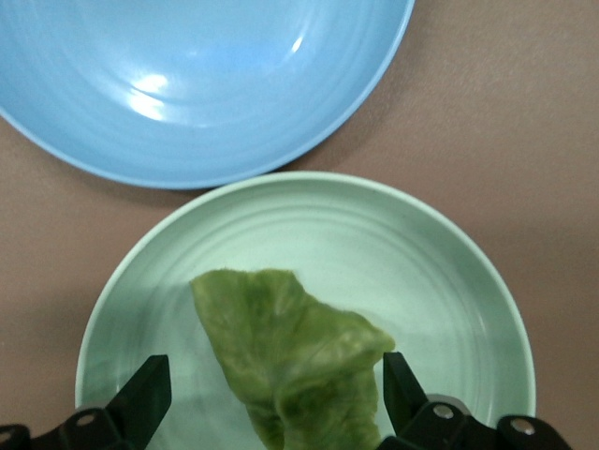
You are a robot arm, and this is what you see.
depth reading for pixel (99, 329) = 148 mm.
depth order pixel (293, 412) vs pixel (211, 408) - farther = Pixel (211, 408).
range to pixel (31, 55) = 161 mm.
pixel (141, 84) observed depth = 170 mm.
